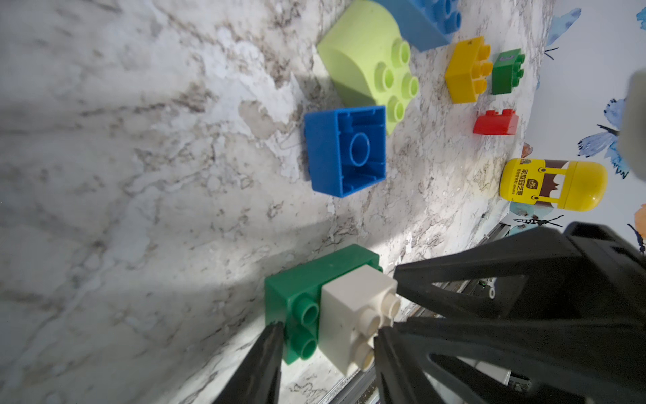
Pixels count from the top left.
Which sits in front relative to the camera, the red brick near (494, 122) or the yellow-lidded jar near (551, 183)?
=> the red brick
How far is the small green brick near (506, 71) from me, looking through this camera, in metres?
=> 0.260 metres
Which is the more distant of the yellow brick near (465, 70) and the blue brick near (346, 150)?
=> the yellow brick
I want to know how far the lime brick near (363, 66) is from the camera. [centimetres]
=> 9.5 centimetres
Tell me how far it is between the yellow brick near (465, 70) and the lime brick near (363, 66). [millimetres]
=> 130 millimetres
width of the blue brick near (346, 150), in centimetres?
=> 3.6 centimetres
